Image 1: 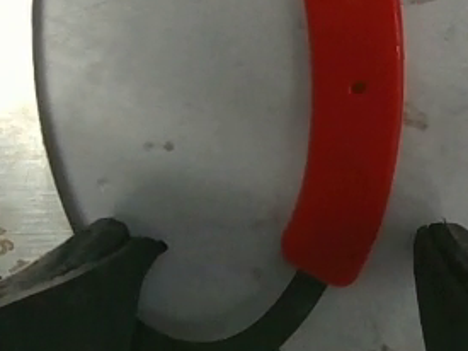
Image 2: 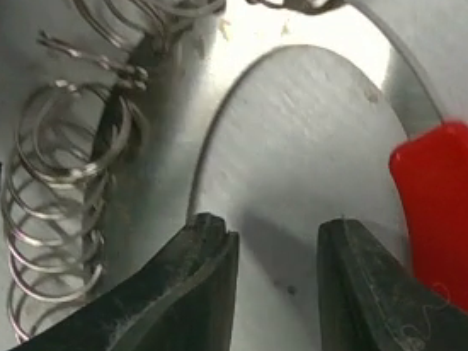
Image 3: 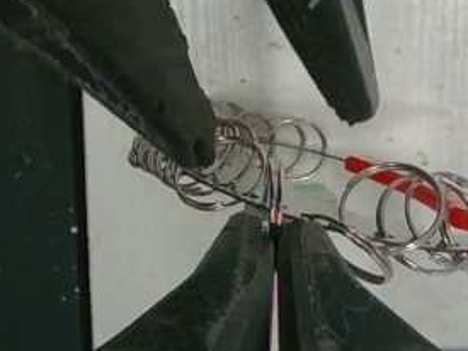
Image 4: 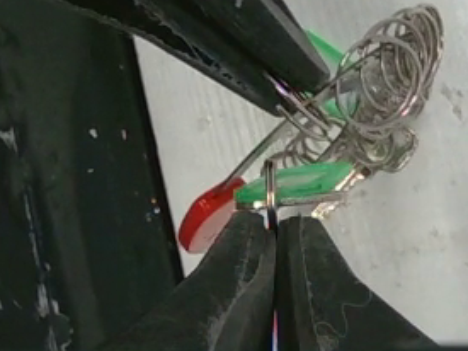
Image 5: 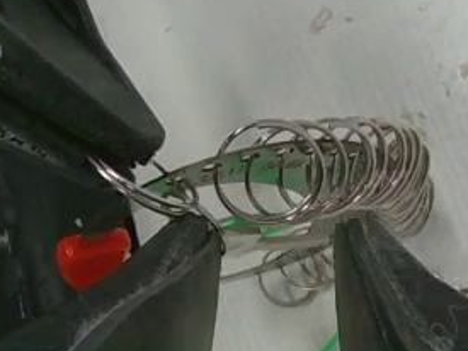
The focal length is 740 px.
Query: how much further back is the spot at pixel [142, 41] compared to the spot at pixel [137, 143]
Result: 198 millimeters.
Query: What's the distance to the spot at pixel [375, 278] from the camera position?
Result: Roughly 104 millimeters.
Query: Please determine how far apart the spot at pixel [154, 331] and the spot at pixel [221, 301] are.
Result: Just about 209 millimeters.
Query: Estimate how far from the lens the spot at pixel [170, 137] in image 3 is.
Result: Close to 120 millimeters.
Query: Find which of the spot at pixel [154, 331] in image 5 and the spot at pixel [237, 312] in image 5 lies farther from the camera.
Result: The spot at pixel [237, 312] in image 5, it's more distant.
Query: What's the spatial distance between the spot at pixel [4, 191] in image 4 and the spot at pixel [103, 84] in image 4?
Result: Around 68 millimeters.
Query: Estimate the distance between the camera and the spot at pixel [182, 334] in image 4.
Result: 86 millimeters or so.
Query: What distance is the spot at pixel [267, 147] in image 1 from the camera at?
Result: 145 millimeters from the camera.
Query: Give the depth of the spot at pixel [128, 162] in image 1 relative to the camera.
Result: 148 millimeters, roughly.
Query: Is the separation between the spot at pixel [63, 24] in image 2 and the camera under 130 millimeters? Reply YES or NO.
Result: NO
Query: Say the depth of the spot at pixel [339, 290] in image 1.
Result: It's about 156 millimeters away.
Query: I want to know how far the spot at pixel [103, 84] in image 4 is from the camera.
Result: Somewhere near 334 millimeters.
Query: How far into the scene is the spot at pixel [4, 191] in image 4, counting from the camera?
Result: 348 millimeters, roughly.
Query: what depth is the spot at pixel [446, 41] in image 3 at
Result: 262 millimeters, roughly.
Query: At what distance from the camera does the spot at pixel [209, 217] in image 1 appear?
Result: The spot at pixel [209, 217] in image 1 sits about 151 millimeters away.
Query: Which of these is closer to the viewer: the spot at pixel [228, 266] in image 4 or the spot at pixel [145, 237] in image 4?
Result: the spot at pixel [228, 266] in image 4
